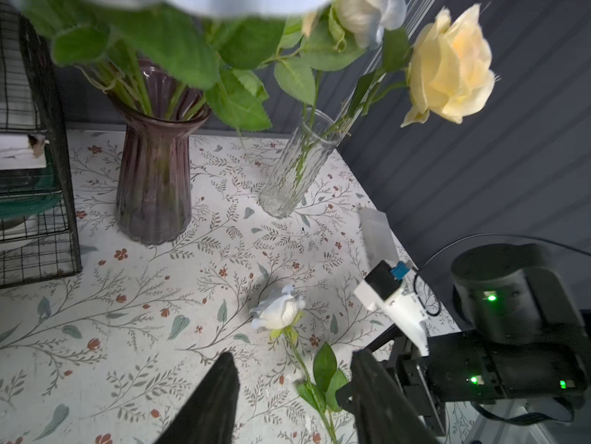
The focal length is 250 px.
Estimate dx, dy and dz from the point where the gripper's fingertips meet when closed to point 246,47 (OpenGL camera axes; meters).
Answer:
(-0.027, 0.147, -0.050)

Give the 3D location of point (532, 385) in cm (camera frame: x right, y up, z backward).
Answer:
(19.7, -12.7, -21.0)

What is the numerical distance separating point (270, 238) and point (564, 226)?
1.766ft

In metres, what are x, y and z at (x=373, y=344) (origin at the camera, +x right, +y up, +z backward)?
(0.105, -0.155, -0.341)

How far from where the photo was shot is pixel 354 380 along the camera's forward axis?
0.297 feet

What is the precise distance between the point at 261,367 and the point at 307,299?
0.430ft

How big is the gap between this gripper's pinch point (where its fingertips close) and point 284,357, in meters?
0.308

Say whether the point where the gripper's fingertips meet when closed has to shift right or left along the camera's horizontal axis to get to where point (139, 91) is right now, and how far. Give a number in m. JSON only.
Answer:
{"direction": "left", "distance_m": 0.127}

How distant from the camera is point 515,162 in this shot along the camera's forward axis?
0.494 m

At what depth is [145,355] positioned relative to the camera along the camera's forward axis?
0.297m

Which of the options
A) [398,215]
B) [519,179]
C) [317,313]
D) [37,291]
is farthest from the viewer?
[398,215]

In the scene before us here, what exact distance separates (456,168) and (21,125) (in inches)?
27.58

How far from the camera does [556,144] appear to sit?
446 mm

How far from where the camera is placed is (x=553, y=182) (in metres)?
0.458

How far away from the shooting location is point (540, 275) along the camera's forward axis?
193mm

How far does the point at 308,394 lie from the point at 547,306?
0.956ft

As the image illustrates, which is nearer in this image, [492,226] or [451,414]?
[451,414]

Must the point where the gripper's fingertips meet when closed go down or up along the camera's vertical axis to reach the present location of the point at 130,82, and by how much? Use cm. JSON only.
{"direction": "up", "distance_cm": 15.7}

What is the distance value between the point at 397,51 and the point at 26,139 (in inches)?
12.83

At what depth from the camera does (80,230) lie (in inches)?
13.34

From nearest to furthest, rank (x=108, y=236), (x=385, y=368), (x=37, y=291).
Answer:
(x=385, y=368)
(x=37, y=291)
(x=108, y=236)

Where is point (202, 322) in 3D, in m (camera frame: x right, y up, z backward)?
(-0.130, -0.131, -0.345)

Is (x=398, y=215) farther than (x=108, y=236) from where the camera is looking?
Yes

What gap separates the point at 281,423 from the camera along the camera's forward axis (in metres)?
0.322

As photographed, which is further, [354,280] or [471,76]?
[354,280]

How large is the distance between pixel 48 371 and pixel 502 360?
0.441 metres

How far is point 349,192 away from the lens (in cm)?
68.5
